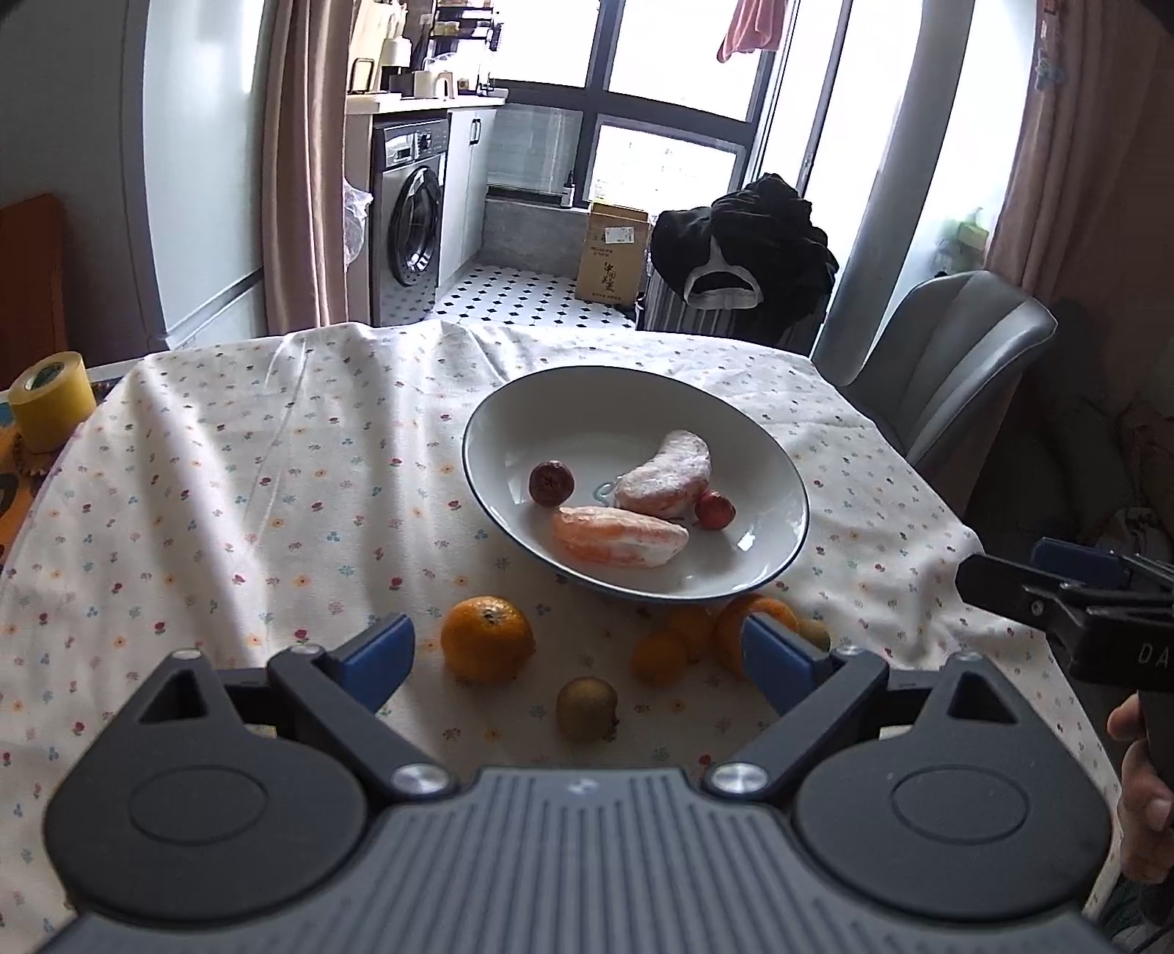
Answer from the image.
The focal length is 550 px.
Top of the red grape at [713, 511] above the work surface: 3 cm.
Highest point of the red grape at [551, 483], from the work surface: 3 cm.
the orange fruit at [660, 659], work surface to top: 2 cm.
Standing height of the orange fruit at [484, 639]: 3 cm.
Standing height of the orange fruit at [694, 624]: 2 cm.
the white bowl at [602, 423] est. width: 20 cm.
